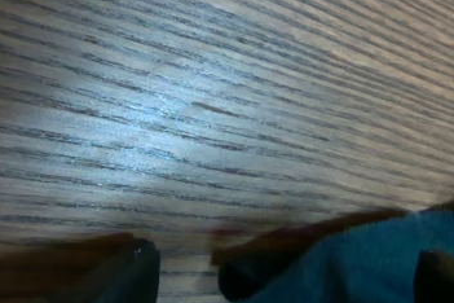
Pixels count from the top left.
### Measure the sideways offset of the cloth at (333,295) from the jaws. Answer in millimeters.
Estimate: 13 mm to the right.

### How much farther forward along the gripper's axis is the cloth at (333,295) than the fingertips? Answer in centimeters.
The cloth at (333,295) is 1.5 cm ahead.

